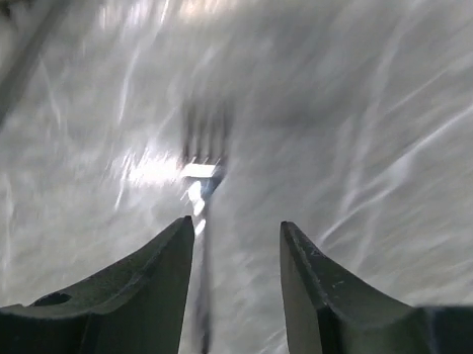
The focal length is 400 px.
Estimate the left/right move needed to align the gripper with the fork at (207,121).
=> Left: 21 millimetres.
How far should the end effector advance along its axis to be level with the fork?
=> 91 millimetres.
